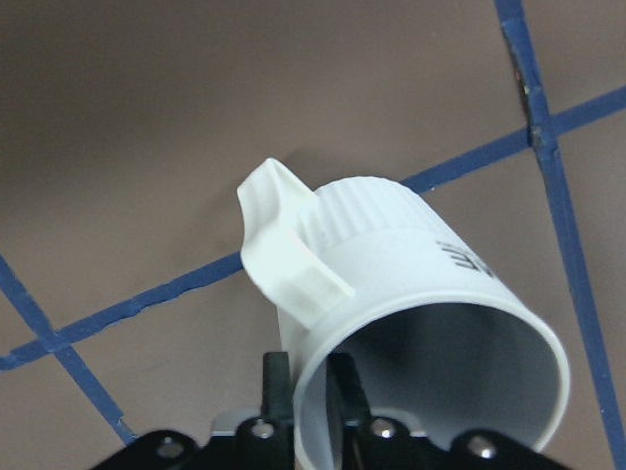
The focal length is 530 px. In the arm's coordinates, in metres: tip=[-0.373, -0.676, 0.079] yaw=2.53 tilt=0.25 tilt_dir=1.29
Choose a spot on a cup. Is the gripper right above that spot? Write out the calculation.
Cup: at (368, 276)
Where the gripper would land: (306, 388)
Gap right in the picture ≈ 0.017 m
Gap up in the picture ≈ 0.036 m
Picture right, in the arm's axes = (cos(yaw), sin(yaw)) = (cos(2.53), sin(2.53)) = (-0.819, 0.574)
Picture up, in the arm's axes = (-sin(yaw), cos(yaw)) = (-0.574, -0.819)
Move = gap right × picture right + gap up × picture up = 0.017 × (-0.819, 0.574) + 0.036 × (-0.574, -0.819) = (-0.035, -0.020) m
New position = tip + move = (-0.373, -0.676) + (-0.035, -0.020) = (-0.408, -0.696) m
Distance to move = √((-0.035)² + (-0.020)²) = 0.040 m
Lined up (within 0.02 m)? 0.040 ≥ 0.02, so no
